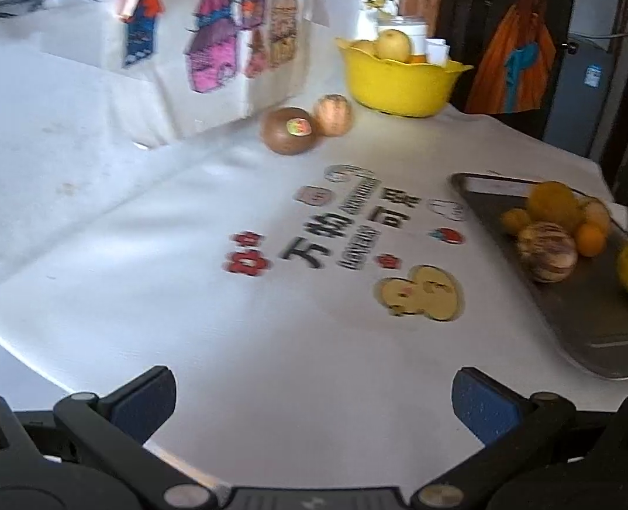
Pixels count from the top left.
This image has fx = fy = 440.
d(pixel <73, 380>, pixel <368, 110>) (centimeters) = 58.4
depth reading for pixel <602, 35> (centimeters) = 183.2
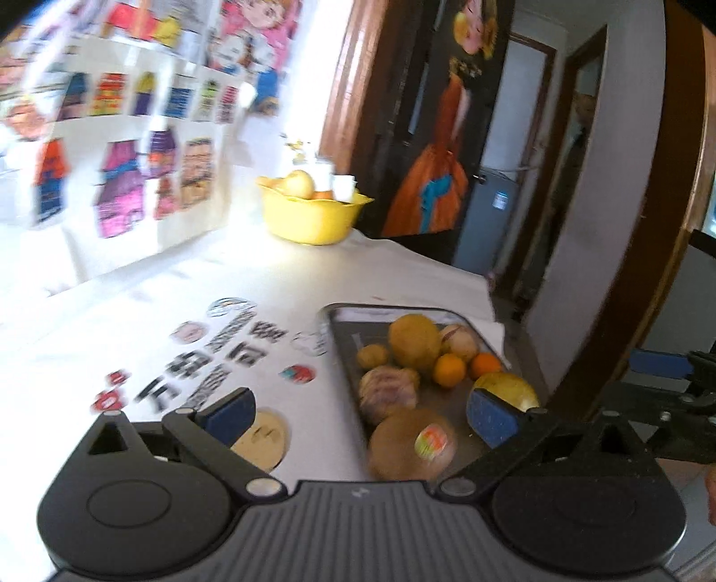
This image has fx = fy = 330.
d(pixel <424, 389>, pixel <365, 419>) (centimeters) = 8.9
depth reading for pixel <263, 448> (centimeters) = 22.2
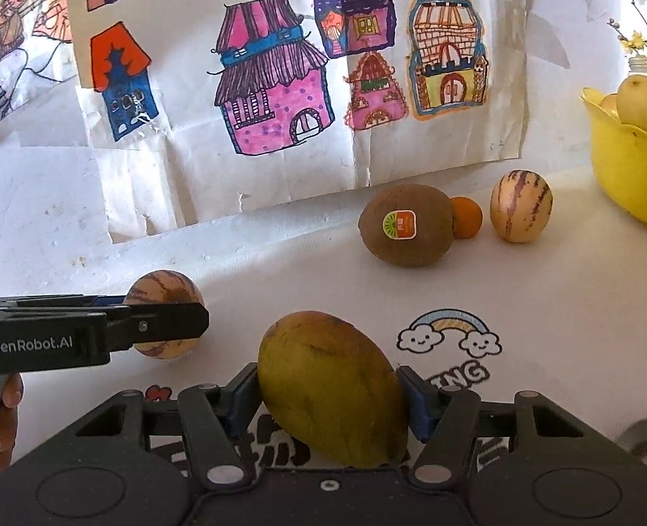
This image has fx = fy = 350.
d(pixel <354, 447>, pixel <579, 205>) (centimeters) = 30.6
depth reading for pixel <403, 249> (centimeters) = 21.5
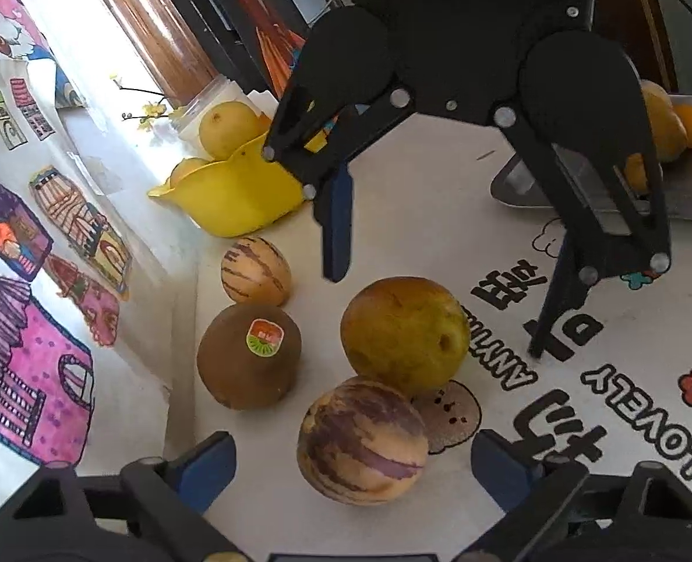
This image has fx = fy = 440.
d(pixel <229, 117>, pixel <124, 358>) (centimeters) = 23.6
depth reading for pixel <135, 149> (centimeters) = 44.5
